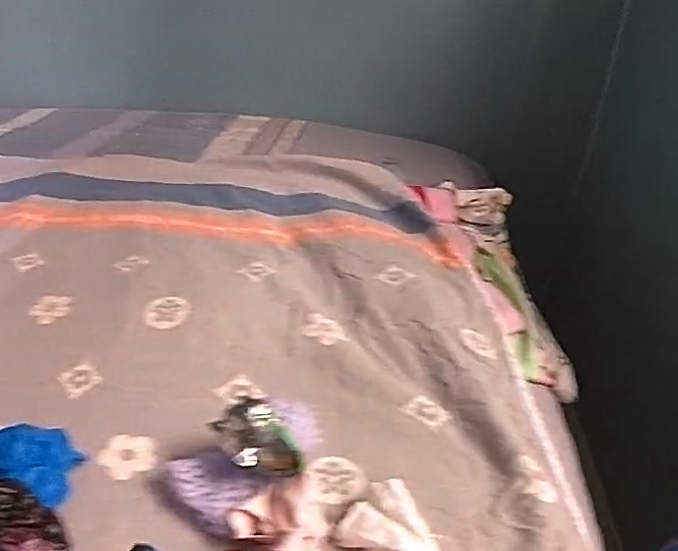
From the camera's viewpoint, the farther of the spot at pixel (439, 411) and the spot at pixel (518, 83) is the spot at pixel (518, 83).
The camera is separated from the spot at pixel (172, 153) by one hundred twenty-nine centimetres.
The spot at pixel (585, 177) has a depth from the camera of one hundred sixty-five centimetres.
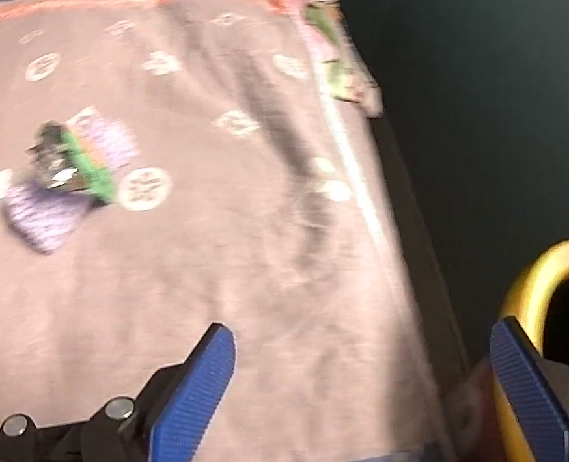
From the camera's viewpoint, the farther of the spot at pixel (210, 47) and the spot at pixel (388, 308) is the spot at pixel (210, 47).
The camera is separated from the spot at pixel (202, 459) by nineteen centimetres.
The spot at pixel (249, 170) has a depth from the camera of thirty-five centimetres.
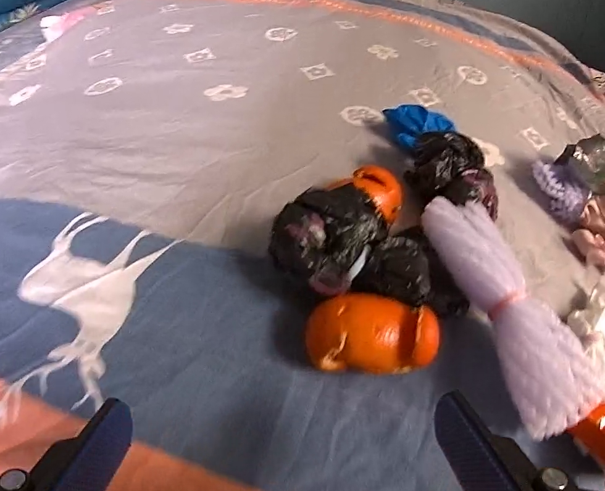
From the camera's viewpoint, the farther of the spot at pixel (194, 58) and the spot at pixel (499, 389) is the spot at pixel (194, 58).
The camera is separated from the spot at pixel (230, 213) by twenty-six centimetres.
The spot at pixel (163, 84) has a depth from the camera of forty centimetres.
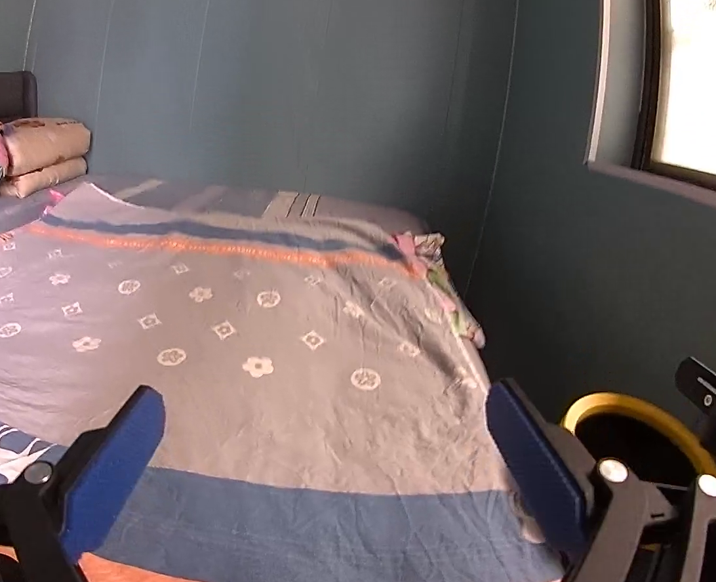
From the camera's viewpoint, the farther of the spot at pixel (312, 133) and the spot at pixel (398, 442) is the spot at pixel (312, 133).
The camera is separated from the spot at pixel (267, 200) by one hundred sixty-four centimetres.
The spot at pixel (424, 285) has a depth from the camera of eighty-nine centimetres.
